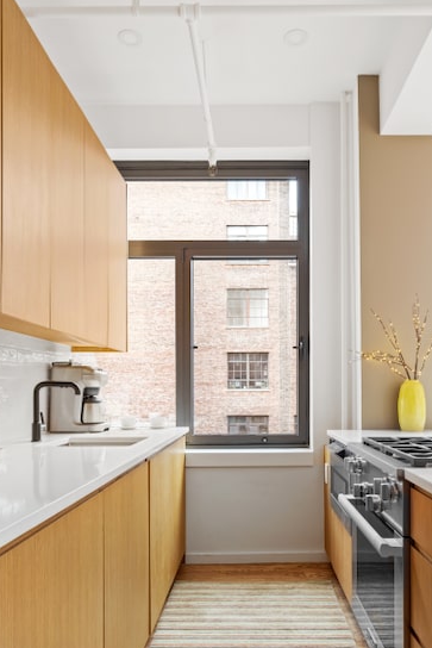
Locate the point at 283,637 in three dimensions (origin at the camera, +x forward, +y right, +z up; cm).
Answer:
(257, 30, -139)

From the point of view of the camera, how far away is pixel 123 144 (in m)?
4.11

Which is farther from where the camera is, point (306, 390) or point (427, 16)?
point (306, 390)

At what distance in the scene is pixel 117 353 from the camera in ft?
13.5

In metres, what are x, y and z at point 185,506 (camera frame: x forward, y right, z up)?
(3.81, -0.20, -1.16)

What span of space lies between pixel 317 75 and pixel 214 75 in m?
0.58

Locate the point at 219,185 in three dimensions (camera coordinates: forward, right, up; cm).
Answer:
(430, 3, 92)

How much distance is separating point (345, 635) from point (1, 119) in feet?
7.87

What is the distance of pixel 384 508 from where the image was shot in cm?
197

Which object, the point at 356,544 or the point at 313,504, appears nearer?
the point at 356,544

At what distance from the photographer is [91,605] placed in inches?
61.1

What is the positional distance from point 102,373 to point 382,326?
5.31 feet

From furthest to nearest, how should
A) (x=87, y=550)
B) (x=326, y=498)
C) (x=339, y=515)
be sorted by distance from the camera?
1. (x=326, y=498)
2. (x=339, y=515)
3. (x=87, y=550)

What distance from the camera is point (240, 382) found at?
4146mm

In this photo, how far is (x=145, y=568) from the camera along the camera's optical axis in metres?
2.37

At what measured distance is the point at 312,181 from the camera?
3.99 metres

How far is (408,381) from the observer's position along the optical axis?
11.1ft

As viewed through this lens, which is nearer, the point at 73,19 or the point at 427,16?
the point at 427,16

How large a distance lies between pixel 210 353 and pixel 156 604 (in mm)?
1867

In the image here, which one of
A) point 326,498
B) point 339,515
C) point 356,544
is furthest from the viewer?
point 326,498

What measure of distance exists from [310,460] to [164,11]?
251cm

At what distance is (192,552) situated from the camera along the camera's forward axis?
3.80m

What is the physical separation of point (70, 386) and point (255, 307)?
157 cm
